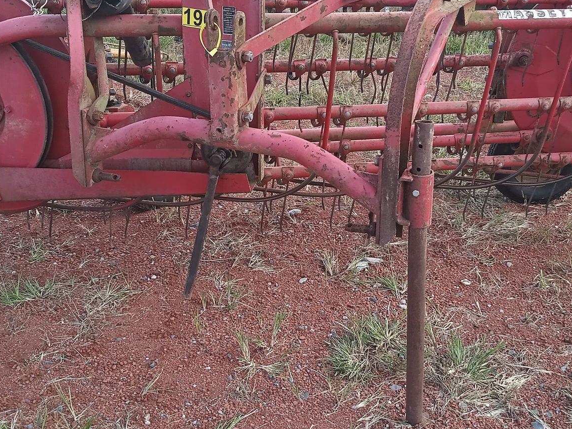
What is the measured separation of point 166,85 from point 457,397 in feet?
12.8

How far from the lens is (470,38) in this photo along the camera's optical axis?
23.2 feet

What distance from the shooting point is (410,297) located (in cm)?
236

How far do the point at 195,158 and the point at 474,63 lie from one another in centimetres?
160

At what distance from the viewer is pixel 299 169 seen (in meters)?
3.20

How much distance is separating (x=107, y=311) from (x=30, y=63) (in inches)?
43.9

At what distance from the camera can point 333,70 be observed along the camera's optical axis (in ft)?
10.1

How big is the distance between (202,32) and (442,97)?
337 cm

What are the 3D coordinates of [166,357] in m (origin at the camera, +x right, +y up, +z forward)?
(-0.48, -0.58, 2.95)

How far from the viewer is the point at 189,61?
2.80 metres

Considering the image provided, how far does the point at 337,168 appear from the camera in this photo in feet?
7.87

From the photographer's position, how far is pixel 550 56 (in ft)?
11.8

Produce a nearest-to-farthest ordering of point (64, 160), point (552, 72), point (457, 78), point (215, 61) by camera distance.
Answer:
point (215, 61) → point (64, 160) → point (552, 72) → point (457, 78)

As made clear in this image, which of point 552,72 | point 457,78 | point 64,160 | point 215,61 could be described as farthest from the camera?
point 457,78

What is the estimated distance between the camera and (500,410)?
264cm

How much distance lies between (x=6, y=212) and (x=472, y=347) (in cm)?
209

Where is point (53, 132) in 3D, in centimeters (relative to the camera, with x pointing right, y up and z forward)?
(-100, 36, 311)

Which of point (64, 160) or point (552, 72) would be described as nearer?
point (64, 160)

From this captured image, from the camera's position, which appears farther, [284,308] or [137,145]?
[284,308]

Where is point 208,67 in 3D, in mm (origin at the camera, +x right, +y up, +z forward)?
(-277, 526, 2536)

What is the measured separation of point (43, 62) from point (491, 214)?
2.47 m

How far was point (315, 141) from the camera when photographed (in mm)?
3362

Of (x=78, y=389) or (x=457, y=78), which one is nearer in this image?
(x=78, y=389)
